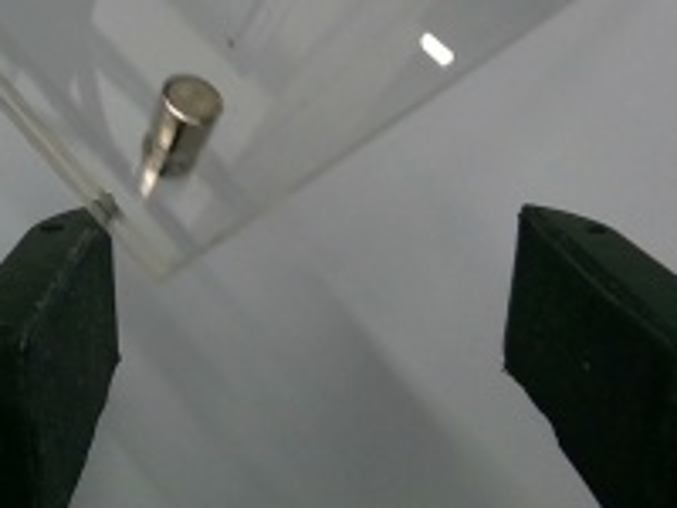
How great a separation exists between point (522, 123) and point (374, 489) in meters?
0.089

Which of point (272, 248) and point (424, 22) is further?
point (424, 22)

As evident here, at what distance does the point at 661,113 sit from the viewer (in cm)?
18.2

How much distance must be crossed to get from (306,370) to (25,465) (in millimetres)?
60

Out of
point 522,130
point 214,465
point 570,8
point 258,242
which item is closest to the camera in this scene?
point 214,465

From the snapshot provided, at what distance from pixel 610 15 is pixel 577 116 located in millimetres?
43

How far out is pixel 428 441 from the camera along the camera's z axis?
12.0 centimetres

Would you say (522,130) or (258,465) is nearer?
(258,465)

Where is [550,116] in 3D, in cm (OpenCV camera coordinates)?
(4.6, -3.1, 16.8)

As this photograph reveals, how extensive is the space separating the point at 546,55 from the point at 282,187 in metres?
0.081

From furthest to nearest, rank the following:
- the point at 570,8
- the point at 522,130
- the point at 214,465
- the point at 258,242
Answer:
the point at 570,8 → the point at 522,130 → the point at 258,242 → the point at 214,465

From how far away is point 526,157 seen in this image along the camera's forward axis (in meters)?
0.159

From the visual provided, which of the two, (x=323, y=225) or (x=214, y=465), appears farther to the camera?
(x=323, y=225)

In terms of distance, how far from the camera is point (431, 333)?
12.9 centimetres

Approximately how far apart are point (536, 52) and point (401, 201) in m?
0.063

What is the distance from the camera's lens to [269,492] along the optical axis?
0.357 feet

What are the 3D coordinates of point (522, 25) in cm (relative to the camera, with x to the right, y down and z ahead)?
(4.4, -5.6, 18.2)

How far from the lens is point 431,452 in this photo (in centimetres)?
11.9

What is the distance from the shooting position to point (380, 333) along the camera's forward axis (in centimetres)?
12.6

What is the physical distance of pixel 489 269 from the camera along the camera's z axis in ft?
0.461

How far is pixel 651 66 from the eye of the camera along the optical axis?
0.623ft

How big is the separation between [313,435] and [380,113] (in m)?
0.070

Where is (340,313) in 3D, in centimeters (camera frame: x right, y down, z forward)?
(0.0, 1.0, 12.5)
